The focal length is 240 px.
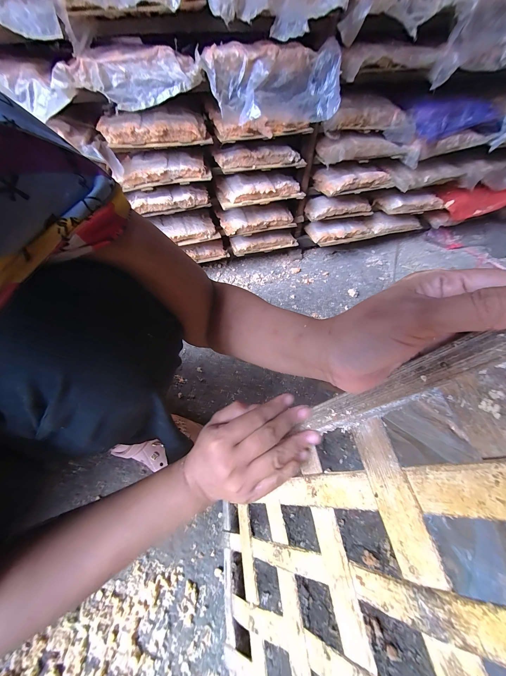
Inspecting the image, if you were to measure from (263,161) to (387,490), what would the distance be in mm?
740

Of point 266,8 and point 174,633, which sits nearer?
point 174,633

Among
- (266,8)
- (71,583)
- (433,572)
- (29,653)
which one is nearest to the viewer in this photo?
(433,572)

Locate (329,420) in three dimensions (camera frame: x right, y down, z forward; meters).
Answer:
(0.071, 0.077, 0.221)

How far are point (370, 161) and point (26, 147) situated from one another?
82.1 cm

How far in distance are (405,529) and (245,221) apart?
30.64 inches

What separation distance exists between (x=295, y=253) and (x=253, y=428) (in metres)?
0.831

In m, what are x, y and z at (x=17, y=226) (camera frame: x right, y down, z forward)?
(-0.144, -0.068, 0.146)

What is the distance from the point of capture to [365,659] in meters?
0.173

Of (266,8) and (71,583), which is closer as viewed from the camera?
(71,583)

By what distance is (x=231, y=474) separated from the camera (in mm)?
211

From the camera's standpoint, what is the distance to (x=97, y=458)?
494 mm

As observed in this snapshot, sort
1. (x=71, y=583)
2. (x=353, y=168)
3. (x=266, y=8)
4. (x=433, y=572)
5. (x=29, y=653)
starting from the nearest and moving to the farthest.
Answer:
(x=433, y=572) → (x=71, y=583) → (x=29, y=653) → (x=266, y=8) → (x=353, y=168)

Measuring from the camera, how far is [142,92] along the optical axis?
448 millimetres

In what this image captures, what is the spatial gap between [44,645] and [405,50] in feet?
4.068

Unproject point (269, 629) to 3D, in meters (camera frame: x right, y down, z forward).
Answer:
(0.018, 0.328, 0.269)

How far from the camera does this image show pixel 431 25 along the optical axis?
45.5 centimetres

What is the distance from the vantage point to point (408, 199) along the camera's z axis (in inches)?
31.38

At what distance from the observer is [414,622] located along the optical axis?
0.472ft

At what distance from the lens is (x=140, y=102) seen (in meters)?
0.453

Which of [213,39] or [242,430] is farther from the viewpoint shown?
[213,39]

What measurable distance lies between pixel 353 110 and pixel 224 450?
81.8cm

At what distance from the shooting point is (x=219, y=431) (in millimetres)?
225
